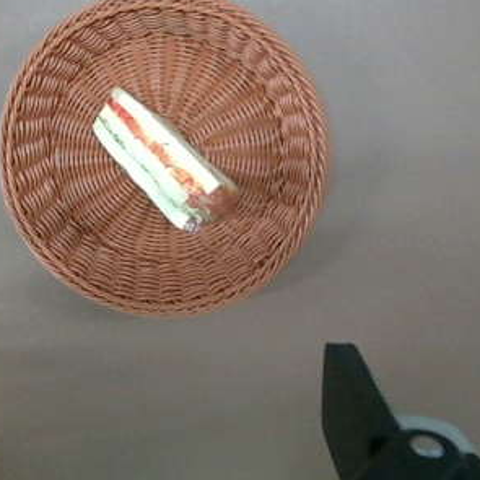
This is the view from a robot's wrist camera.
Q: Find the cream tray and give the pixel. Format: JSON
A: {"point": null}
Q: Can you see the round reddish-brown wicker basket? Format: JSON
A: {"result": true}
